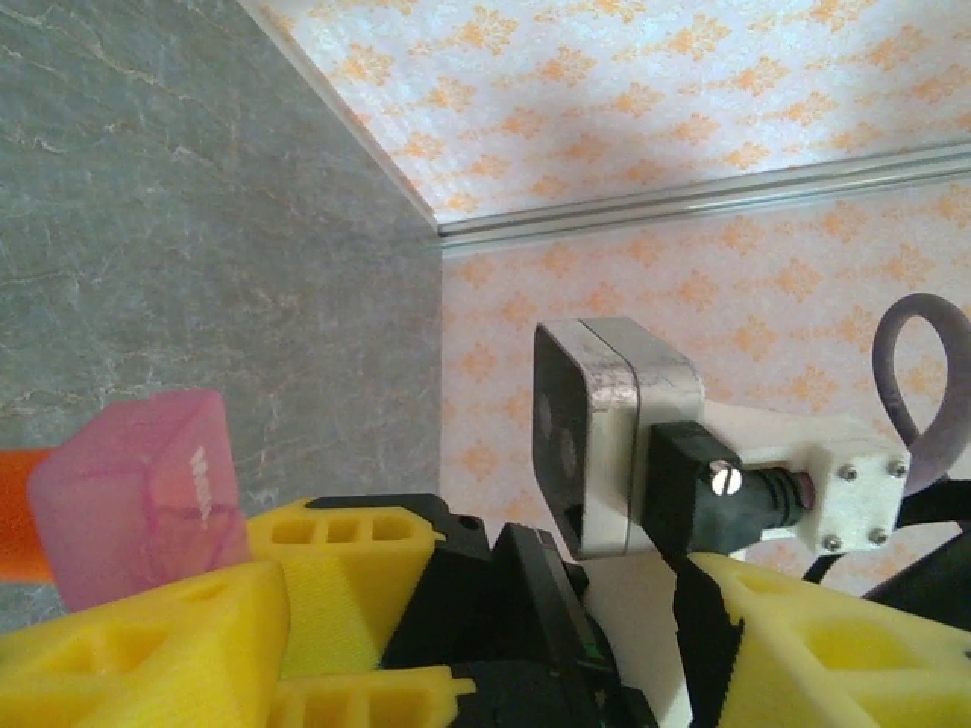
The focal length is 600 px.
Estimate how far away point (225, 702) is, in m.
0.072
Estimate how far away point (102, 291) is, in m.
0.324
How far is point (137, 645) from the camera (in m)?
0.070
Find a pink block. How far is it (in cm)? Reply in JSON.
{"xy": [137, 493], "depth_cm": 8.8}
